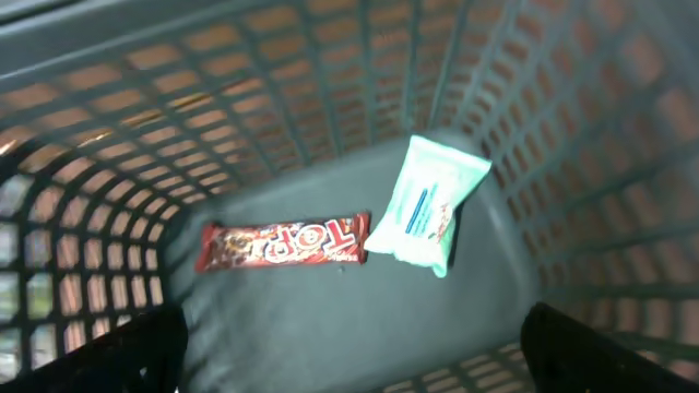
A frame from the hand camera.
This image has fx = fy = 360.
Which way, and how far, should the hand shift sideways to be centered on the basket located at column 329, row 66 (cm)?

left: 1.6 cm

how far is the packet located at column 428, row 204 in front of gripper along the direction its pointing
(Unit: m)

0.240 m

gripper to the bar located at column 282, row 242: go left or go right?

left

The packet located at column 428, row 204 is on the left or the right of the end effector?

right

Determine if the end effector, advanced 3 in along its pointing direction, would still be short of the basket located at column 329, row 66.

yes

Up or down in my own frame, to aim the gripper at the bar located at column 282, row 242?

down

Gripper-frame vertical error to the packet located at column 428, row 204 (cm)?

down: 8.8 cm

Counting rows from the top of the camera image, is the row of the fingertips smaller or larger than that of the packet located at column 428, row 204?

larger

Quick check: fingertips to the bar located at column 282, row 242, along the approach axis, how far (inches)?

9.1 in

